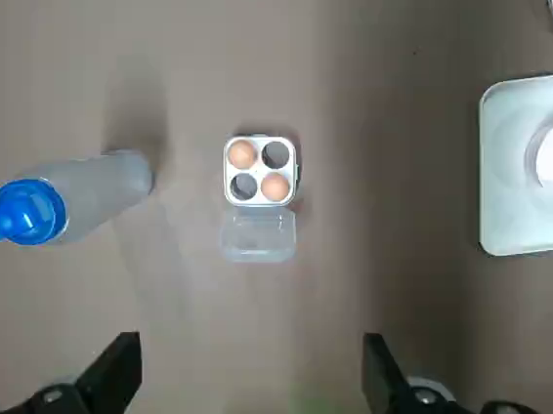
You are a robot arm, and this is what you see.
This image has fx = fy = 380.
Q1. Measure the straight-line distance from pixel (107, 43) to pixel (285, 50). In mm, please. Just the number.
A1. 257

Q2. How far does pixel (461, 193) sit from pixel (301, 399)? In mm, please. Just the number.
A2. 449

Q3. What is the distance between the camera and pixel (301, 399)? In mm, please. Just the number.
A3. 671

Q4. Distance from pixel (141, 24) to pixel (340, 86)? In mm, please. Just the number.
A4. 300

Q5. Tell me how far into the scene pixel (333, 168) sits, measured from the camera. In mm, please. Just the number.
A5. 585

